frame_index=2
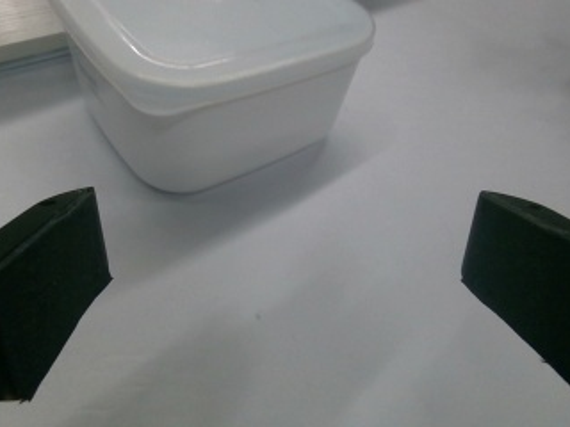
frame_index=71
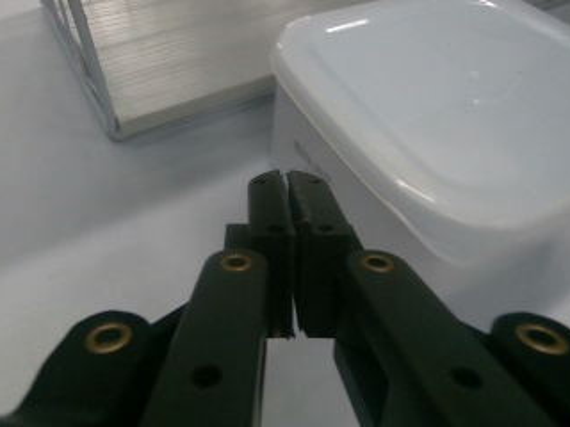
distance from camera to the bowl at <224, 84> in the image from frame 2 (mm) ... 131
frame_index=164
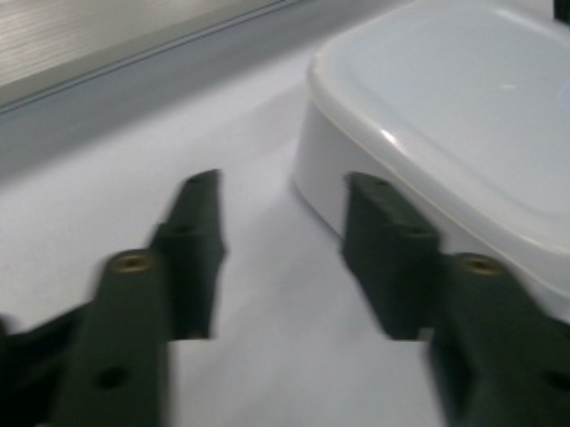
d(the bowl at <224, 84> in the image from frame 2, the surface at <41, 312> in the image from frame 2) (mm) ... 92
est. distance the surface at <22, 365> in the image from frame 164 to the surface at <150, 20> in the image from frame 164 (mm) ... 212
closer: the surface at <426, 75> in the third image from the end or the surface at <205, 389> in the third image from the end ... surface at <205, 389> in the third image from the end
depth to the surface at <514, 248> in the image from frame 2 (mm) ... 80
